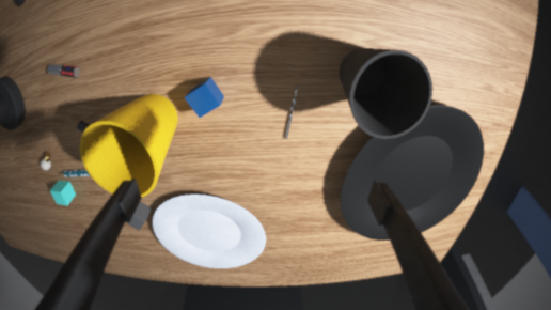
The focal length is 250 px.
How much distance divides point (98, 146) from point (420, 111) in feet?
1.013

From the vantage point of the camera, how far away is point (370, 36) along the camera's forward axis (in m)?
0.233

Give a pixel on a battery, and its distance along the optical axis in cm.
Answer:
(64, 70), 21.9 cm

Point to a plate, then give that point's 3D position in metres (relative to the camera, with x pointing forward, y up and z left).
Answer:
(416, 171), at (0.326, -0.023, -0.205)

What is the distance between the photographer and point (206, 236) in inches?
15.24

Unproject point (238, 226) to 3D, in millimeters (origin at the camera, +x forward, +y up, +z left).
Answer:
(372, -108, 56)

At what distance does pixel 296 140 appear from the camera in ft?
0.983

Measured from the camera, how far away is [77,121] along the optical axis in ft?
0.888

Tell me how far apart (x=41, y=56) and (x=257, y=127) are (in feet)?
1.041

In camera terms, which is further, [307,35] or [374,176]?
[374,176]

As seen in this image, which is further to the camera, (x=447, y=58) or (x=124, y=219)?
(x=447, y=58)

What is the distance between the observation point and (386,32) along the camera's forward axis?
230mm

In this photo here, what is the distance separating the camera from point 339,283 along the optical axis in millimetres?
1986

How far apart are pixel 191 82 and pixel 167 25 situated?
0.229 ft

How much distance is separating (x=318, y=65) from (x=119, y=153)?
23.4cm

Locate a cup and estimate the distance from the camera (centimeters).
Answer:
(386, 90), 24.9 centimeters

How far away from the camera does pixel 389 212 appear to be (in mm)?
95

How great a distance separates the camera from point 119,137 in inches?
9.54

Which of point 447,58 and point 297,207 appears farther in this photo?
point 297,207

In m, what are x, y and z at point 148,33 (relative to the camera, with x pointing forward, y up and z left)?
(0.223, 0.130, 0.133)

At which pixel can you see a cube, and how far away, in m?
(204, 97), 0.239 m
